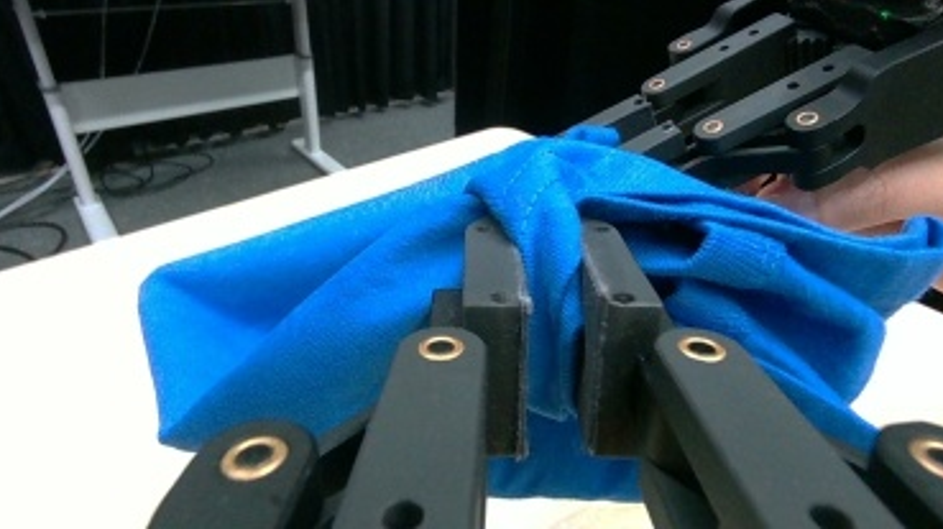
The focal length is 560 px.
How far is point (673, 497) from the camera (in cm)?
6.8
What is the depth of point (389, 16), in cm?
241.8
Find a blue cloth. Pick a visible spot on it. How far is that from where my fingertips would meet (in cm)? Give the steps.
Where the fingertips would meet: pixel (535, 259), depth ≈ 11.4 cm
Blue cloth: pixel (780, 274), depth ≈ 9.0 cm
Forward = object depth - fingertip depth = 9.0 - 11.4 = -2.4 cm
Right of the fingertips ≈ 3.8 cm
Down from the fingertips ≈ 0.1 cm
Total distance = sqrt(forward^2 + right^2 + down^2) = sqrt((-2.4)^2 + 3.8^2 + 0.1^2) = 4.5 cm
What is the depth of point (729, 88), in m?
0.168
